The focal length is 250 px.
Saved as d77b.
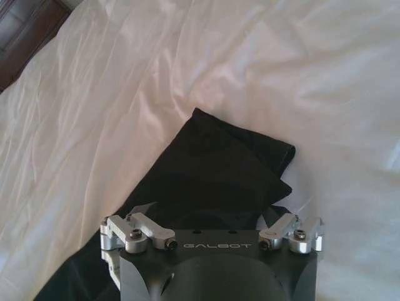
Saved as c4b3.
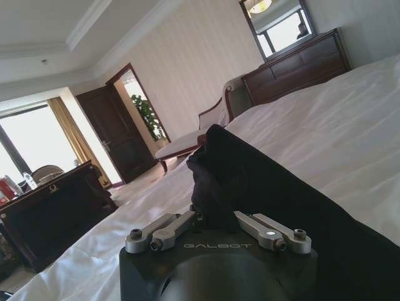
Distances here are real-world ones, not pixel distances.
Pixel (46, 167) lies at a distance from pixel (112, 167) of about 1125 millimetres.
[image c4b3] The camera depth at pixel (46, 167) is 4277 millimetres.
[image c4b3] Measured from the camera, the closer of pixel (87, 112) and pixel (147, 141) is pixel (87, 112).
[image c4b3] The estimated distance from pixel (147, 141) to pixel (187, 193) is 4824 millimetres.
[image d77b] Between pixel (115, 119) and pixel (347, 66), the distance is 385 millimetres.
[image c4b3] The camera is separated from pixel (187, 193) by 769 millimetres.
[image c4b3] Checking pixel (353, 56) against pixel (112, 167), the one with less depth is pixel (353, 56).
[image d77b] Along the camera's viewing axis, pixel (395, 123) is 193 millimetres out.
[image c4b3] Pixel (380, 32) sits 2642 millimetres from the camera.
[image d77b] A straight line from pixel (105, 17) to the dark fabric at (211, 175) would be 774 millimetres long.
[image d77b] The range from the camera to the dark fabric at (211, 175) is 273 millimetres.
